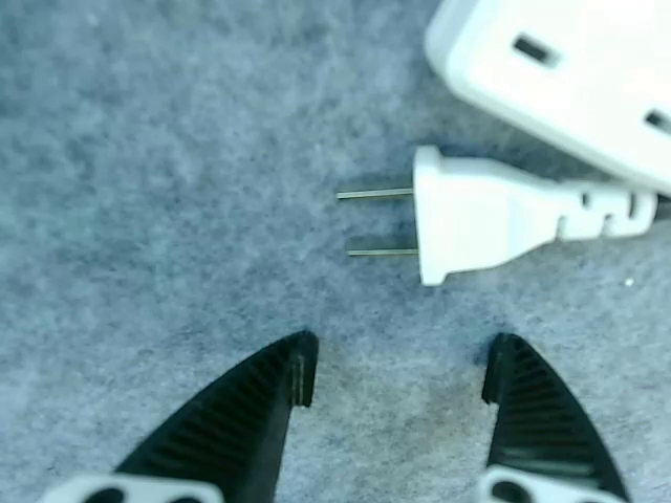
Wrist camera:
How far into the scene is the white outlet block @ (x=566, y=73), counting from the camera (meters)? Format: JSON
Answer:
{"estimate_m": 0.068}
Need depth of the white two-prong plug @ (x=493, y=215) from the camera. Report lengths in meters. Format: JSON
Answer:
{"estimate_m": 0.088}
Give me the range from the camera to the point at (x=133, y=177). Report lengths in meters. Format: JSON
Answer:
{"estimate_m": 0.098}
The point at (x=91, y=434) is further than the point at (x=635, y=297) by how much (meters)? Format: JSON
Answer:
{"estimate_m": 0.022}
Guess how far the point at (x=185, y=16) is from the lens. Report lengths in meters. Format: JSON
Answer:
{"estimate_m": 0.081}
